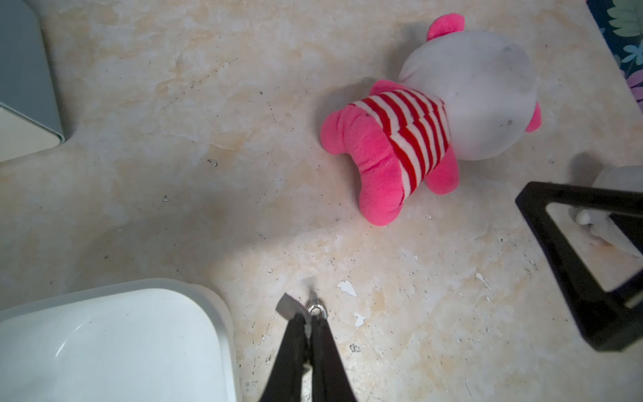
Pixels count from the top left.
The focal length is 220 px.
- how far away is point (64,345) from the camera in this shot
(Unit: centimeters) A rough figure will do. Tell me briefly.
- Point (64,345) lies at roughly 18 cm from the camera.
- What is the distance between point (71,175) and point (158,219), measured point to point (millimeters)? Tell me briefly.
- The distance of point (71,175) from point (158,219) is about 88 mm.
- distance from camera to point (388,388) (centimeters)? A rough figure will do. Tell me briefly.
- In this image, the depth of point (388,388) is roughly 20 cm.
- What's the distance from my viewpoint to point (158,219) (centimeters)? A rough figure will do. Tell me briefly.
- In camera coordinates, point (158,219) has a depth of 21 cm.
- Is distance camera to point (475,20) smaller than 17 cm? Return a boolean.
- false
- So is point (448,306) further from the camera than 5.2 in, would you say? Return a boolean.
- true
